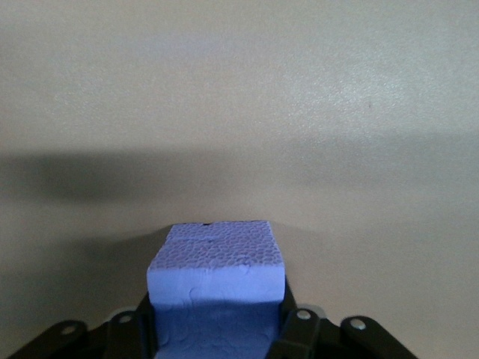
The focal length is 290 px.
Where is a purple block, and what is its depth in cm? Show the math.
Pixel: (215, 277)
Endpoints: (148, 290), (284, 290)
Size in the image = 284 - 148 = 136 px
True size ≈ 5.7 cm
Depth = focal length × true size / size in the image = 290 × 5.7 / 136 = 12.2 cm
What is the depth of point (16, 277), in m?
0.176
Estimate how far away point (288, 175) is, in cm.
17.1
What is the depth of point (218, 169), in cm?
17.0
